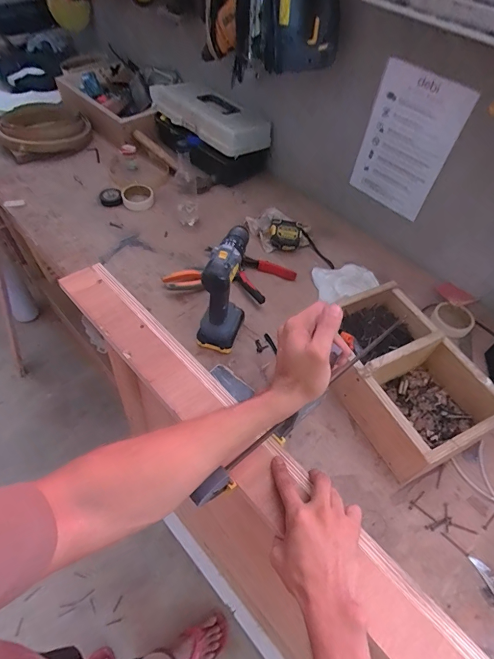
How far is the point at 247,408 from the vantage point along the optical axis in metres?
0.400

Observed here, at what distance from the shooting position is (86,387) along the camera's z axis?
1.637 m

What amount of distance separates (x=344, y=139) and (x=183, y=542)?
1314 mm

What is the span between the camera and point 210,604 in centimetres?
116.8

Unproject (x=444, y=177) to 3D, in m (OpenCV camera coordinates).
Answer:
(0.457, -0.349, 0.890)

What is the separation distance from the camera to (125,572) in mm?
1245

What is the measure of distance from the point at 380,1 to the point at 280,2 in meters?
0.239

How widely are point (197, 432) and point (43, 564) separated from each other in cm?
16.2

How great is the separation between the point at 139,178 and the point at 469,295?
102.0 centimetres

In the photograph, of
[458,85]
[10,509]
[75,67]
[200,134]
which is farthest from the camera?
[75,67]

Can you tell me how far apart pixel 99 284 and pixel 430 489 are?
0.684 metres

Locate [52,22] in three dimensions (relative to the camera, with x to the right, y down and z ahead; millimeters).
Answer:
(-644, -1015, 1313)

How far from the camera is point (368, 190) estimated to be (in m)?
1.043

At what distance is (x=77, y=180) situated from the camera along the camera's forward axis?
1117 mm

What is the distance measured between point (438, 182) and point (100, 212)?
33.64 inches

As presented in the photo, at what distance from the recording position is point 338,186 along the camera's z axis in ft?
3.583

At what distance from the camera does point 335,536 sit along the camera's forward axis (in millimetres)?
400

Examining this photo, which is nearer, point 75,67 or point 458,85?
point 458,85

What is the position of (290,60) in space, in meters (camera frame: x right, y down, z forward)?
(0.101, -0.623, 0.913)

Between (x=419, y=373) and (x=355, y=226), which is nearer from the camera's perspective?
(x=419, y=373)

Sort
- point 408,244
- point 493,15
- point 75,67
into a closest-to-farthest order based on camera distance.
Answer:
1. point 493,15
2. point 408,244
3. point 75,67

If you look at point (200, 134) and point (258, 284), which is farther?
point (200, 134)

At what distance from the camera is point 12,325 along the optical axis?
1.627 m
